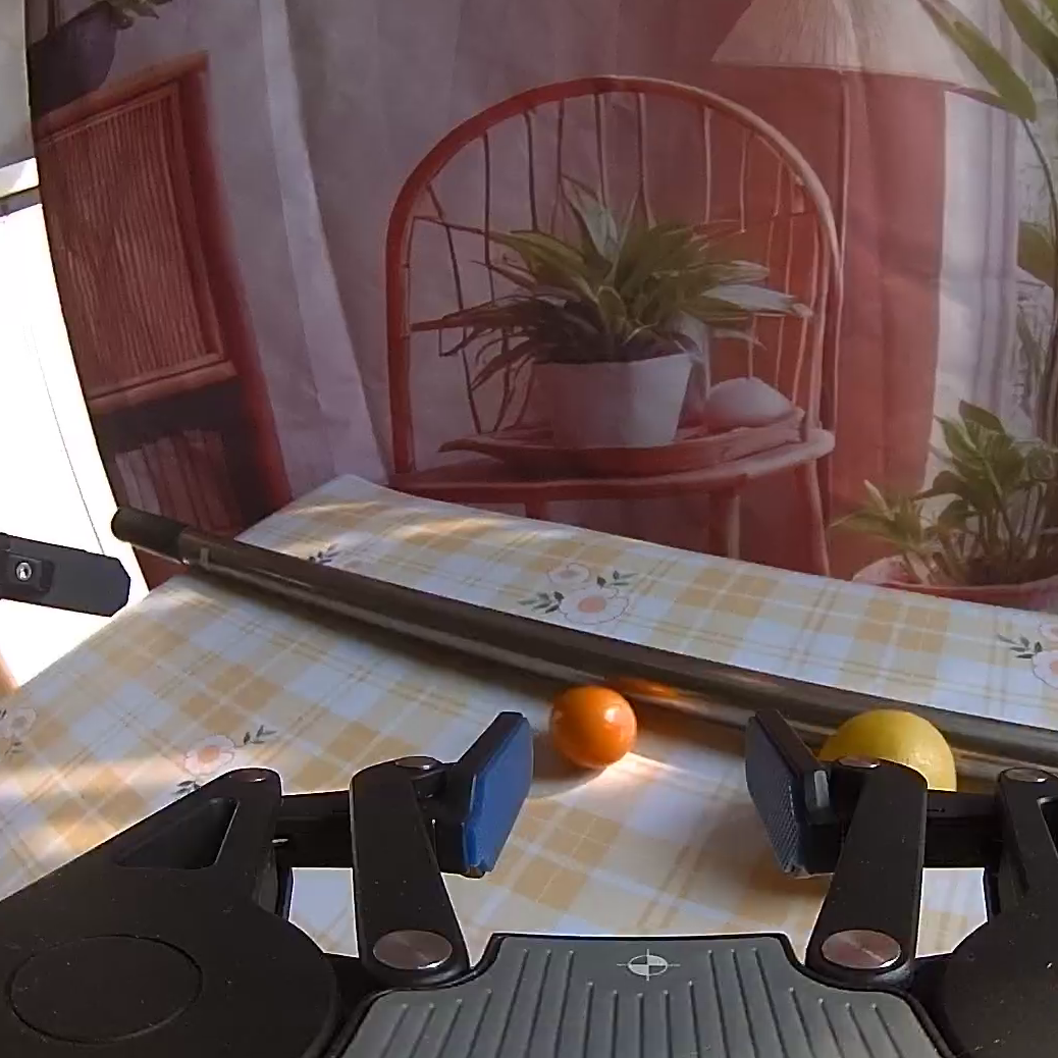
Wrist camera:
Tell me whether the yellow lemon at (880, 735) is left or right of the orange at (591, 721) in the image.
right
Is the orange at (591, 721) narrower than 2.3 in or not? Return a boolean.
True
